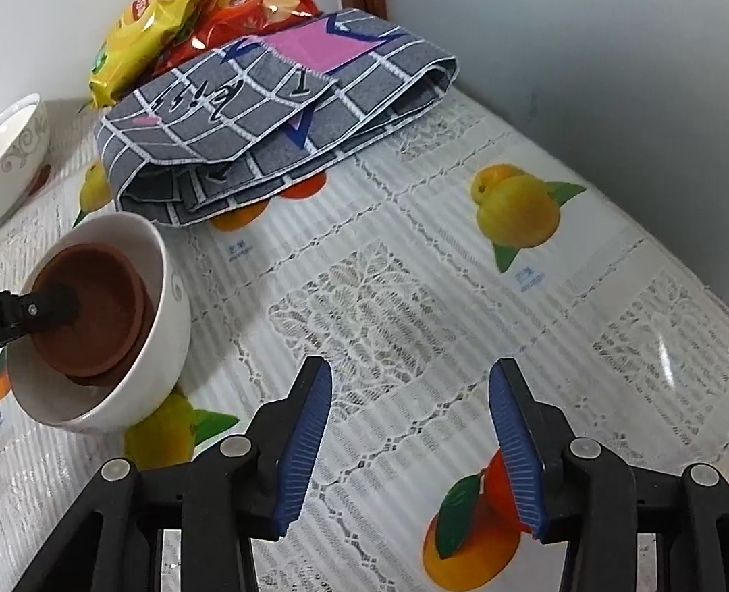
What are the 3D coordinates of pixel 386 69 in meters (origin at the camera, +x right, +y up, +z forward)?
(0.012, 0.157, 0.260)

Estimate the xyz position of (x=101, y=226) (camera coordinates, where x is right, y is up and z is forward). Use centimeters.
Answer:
(-15.4, 3.6, 20.6)

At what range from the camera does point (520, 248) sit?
8.72 inches

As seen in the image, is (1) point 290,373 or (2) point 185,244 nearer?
(1) point 290,373

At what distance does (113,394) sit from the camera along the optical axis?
14.9cm

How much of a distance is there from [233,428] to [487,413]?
12.4cm

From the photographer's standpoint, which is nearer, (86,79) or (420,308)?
(420,308)

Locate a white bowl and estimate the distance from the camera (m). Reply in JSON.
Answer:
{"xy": [167, 316], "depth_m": 0.171}

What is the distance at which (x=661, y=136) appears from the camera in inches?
10.59

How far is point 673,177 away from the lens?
279mm

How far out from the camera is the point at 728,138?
8.11 inches

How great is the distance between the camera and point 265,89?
0.29 metres

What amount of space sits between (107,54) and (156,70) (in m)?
0.06

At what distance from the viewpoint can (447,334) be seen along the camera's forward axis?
20.5 centimetres

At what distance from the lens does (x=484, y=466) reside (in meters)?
0.17

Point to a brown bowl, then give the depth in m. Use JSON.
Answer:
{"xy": [86, 303], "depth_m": 0.197}

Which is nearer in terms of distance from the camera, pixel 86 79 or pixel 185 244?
pixel 185 244

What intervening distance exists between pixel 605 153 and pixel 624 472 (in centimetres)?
37.5

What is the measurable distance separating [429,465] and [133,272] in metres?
0.18
